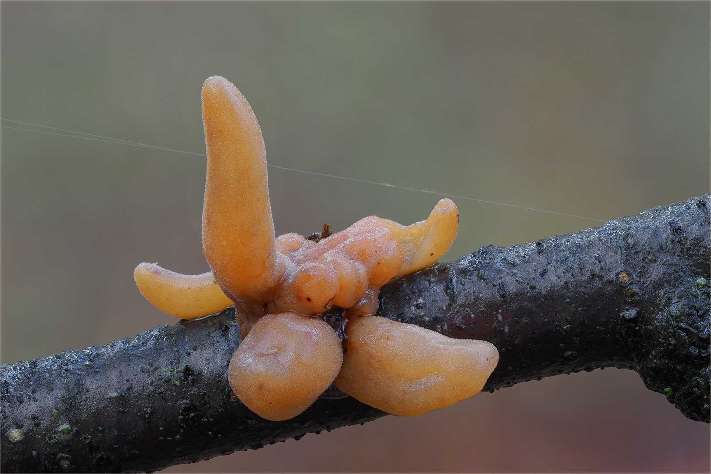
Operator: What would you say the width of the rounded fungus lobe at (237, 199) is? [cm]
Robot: roughly 0.5 centimetres
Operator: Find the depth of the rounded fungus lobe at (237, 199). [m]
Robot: roughly 0.048 metres
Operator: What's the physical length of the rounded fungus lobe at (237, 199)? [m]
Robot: roughly 0.018 metres
